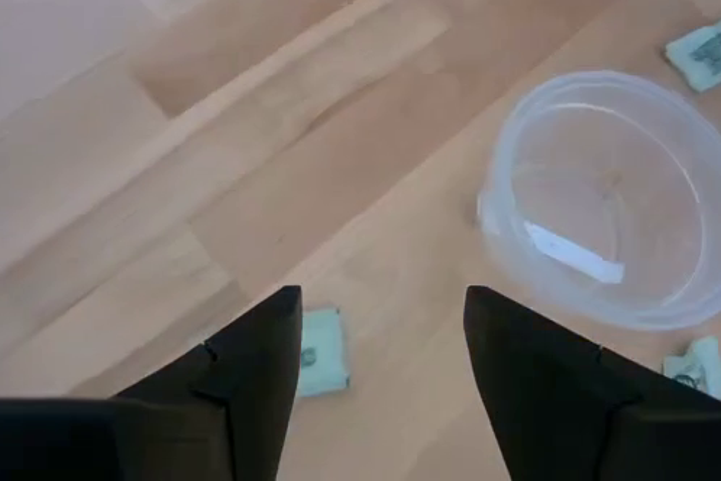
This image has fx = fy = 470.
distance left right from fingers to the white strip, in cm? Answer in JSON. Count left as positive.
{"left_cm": -10.8}

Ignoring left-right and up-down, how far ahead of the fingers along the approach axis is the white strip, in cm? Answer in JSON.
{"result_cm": 11.3}

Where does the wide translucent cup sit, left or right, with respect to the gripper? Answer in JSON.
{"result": "right"}

